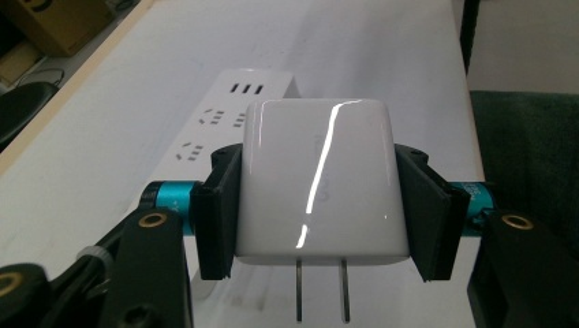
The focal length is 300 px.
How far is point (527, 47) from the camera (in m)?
1.058
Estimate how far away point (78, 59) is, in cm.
216.4
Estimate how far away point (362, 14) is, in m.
0.376
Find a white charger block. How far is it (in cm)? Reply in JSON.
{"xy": [322, 212], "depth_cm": 8.9}
